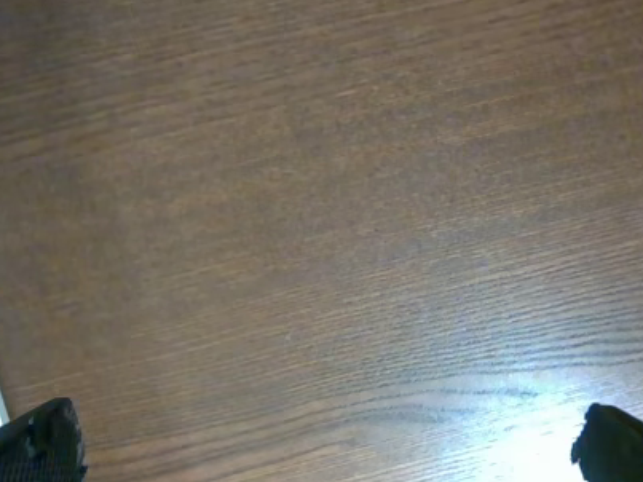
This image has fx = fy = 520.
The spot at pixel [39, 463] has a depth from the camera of 8.2 centimeters.
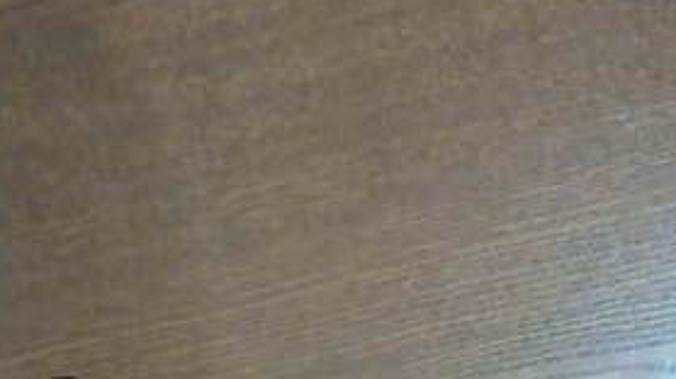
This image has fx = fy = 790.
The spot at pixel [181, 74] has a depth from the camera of 26.1 centimeters.
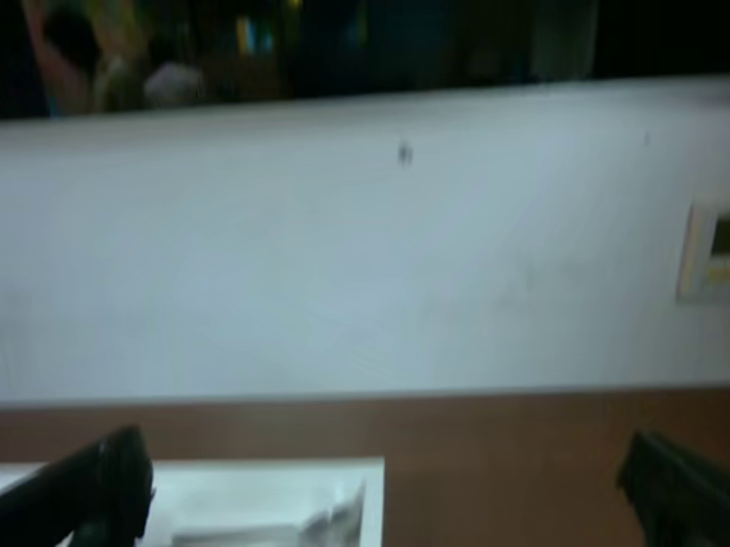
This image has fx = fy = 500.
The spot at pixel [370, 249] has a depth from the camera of 61.6 centimeters.
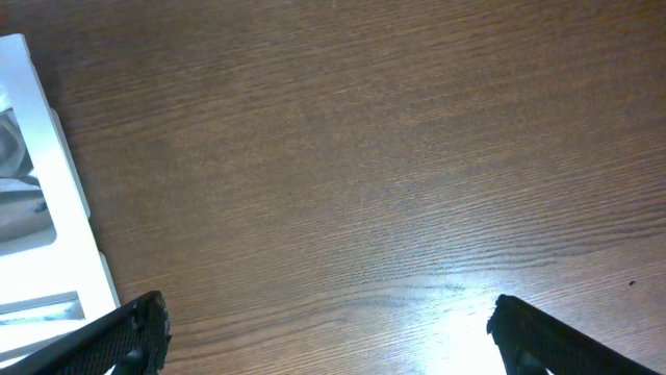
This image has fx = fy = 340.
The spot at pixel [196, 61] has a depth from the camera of 24.5 centimeters.
